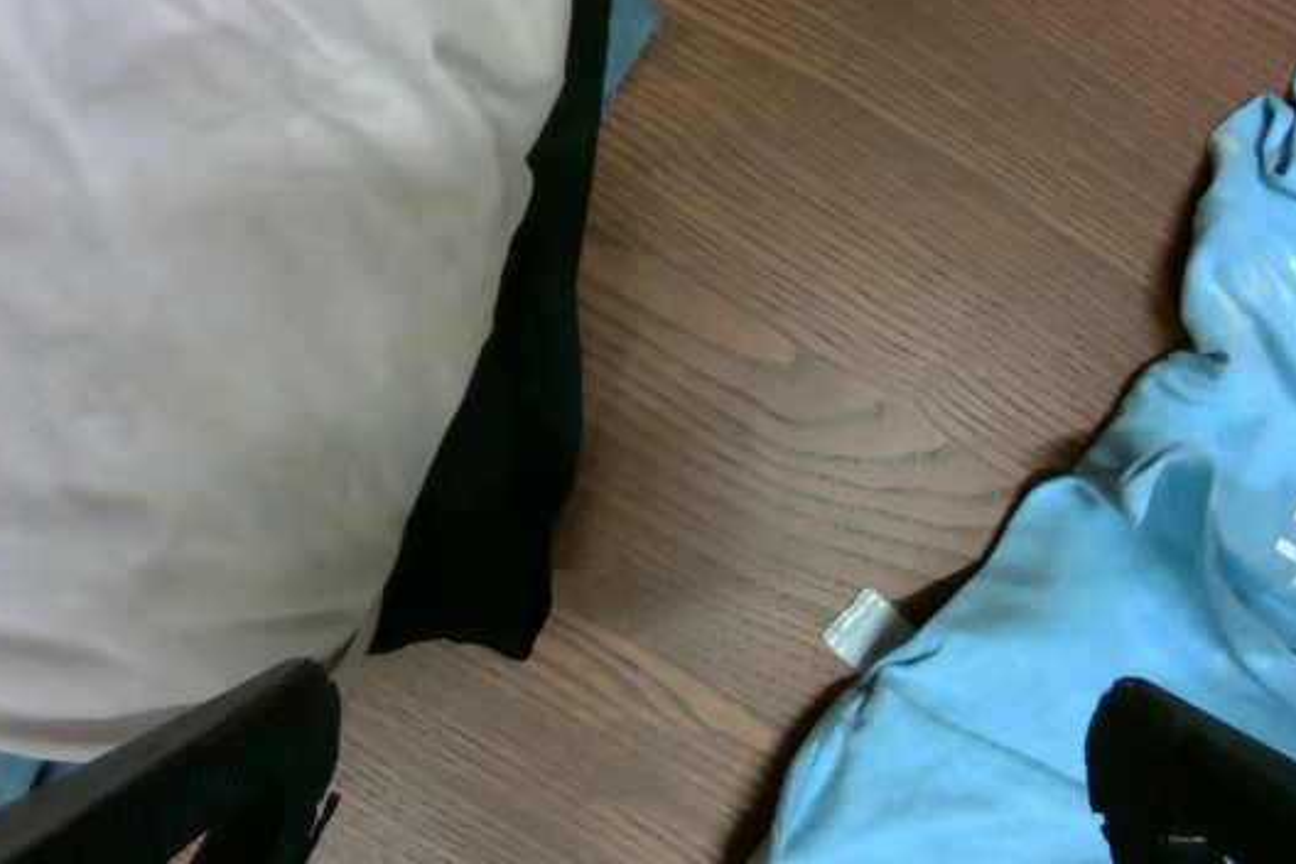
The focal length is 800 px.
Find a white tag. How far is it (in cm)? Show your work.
Pixel: (872, 629)
Endpoints: (841, 657), (892, 607)
Size in the image = √((892 − 841)² + (657 − 607)²) = 71 px
Physical size ≈ 2.6 cm
Distance = focal length × physical size ÷ size in the image = 800 × 2.6 ÷ 71 = 29.3 cm
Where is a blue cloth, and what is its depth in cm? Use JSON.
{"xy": [1253, 560], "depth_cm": 30.6}
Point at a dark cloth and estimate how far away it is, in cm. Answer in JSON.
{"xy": [467, 595], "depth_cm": 22.5}
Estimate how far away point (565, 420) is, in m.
0.242
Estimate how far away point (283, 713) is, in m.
0.084
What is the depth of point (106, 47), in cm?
15.4
